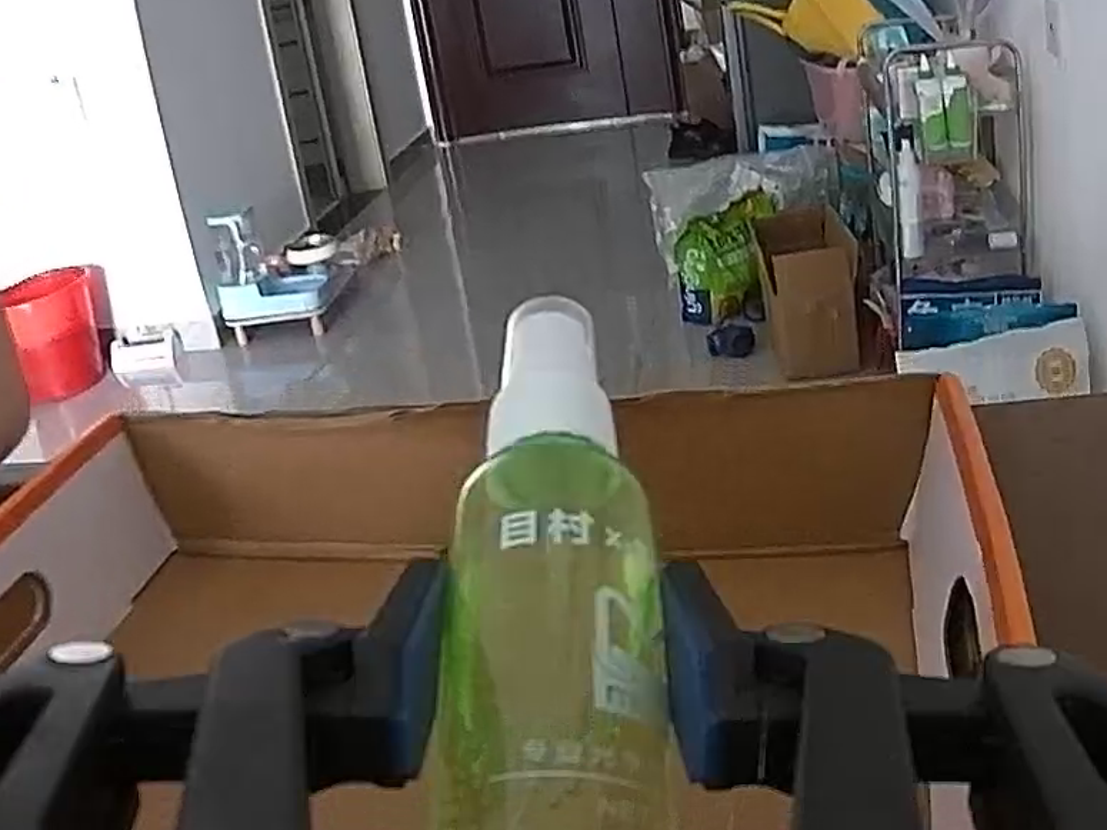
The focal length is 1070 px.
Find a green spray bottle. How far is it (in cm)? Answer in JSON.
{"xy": [552, 750], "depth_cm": 10.7}
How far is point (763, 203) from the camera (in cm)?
248.1
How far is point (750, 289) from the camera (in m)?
2.41
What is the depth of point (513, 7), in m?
4.51
